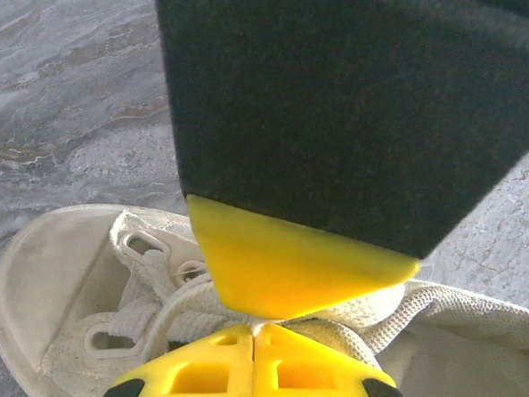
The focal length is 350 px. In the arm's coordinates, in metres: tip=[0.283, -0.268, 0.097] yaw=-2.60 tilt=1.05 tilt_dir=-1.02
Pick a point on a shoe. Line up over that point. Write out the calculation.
Shoe: at (100, 288)
Spot straight below the gripper: (253, 345)
Gap right in the image ≈ -0.061 m
Gap up in the image ≈ 0.029 m
Image right, in the arm's axes = (cos(yaw), sin(yaw)) = (cos(-2.60), sin(-2.60)) = (-0.857, -0.516)
Image up, in the arm's axes = (-sin(yaw), cos(yaw)) = (0.516, -0.857)
Move = gap right × image right + gap up × image up = -0.061 × (-0.857, -0.516) + 0.029 × (0.516, -0.857) = (0.067, 0.007) m
New position = tip + move = (0.283, -0.268) + (0.067, 0.007) = (0.350, -0.261) m
Length of the move = √(0.067² + 0.007²) = 0.067 m
Lined up before the move (within 0.02 m)? 0.067 ≥ 0.02, so no
